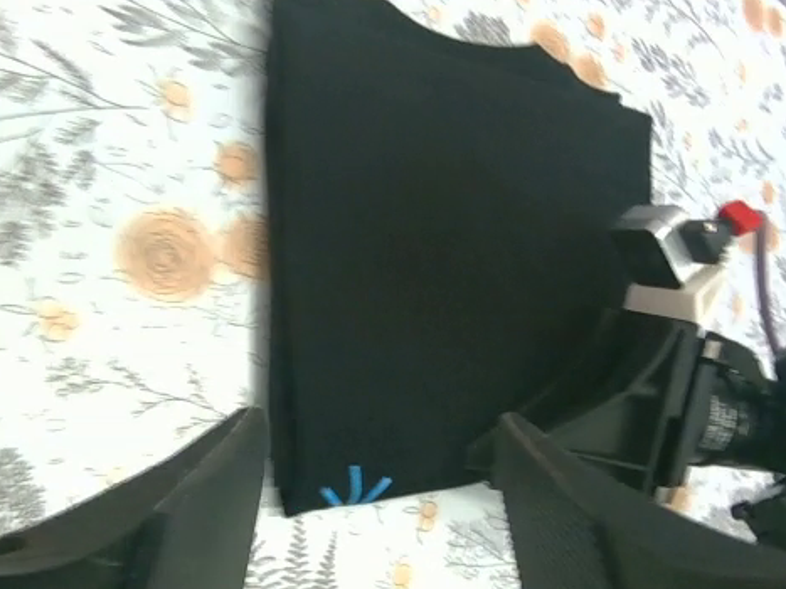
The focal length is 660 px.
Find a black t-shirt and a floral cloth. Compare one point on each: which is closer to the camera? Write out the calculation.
Black t-shirt: pixel (453, 177), depth ≈ 36.1 cm
Floral cloth: pixel (61, 216), depth ≈ 25.7 cm
Comparison: 25.7 < 36.1
Closer to the camera: floral cloth
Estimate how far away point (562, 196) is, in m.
0.412
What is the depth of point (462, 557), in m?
0.369
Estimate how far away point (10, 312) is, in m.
0.246
